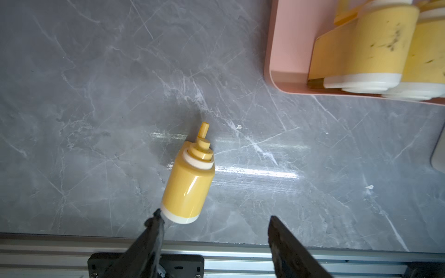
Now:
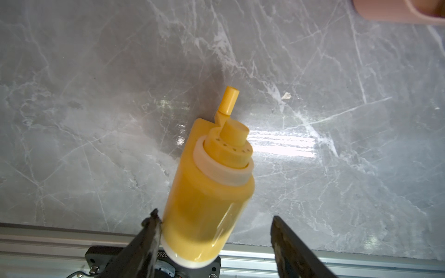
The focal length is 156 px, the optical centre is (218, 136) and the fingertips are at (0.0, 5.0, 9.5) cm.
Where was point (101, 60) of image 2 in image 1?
[128, 107]
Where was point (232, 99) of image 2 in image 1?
[205, 129]
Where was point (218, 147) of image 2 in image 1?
[194, 151]
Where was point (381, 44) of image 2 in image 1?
[285, 99]
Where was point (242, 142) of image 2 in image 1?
[207, 148]
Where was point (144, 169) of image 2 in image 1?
[147, 178]
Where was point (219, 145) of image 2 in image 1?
[195, 149]
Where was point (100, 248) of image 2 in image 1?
[101, 254]
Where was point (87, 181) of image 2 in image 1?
[103, 190]
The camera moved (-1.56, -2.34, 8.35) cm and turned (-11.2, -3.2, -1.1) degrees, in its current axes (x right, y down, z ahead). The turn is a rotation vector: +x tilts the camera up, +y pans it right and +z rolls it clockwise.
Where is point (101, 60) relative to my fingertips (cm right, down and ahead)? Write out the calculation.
In image 1: (128, 107)
Lens distortion: small
Corrected for the turn = (128, 107) rotated by (11.2, 3.2, 1.1) degrees = (135, 74)
Parallax in x = 135 - 101 = 34 px
Pixels from centre = 135 - 218 = -83 px
Depth = (focal length × move right - pixels from centre × move ahead) / parallax = (156 × (-1.56) - (-83) × 8.35) / 34 = (-243.36 - (-693.05)) / 34 = 449.69 / 34 = 13.2 cm
Right of the camera ≈ -9.9 cm
Down from the camera ≈ -6.1 cm
From the fingertips = (right, down, depth) - fingertips = (-9.9, -6.1, 13.2) - (0.0, 5.0, 9.5) = (-9.9, -11.1, 3.7) cm
If I closed now, would that point be between the fingertips? no
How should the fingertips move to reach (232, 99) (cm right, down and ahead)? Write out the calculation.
In image 1: (205, 129)
Lens distortion: small
Corrected for the turn = (205, 129) rotated by (11.2, 3.2, 1.1) degrees = (214, 98)
Parallax in x = 214 - 232 = -18 px
Pixels from centre = 214 - 218 = -4 px
Depth = (focal length × move right - pixels from centre × move ahead) / parallax = (156 × (-1.56) - (-4) × 8.35) / (-18) = (-243.36 - (-33.4)) / (-18) = -209.96 / (-18) = 11.7 cm
Right of the camera ≈ 1.1 cm
Down from the camera ≈ -2.6 cm
From the fingertips = (right, down, depth) - fingertips = (1.1, -2.6, 11.7) - (0.0, 5.0, 9.5) = (1.1, -7.6, 2.2) cm
If I closed now, would that point be between the fingertips? no
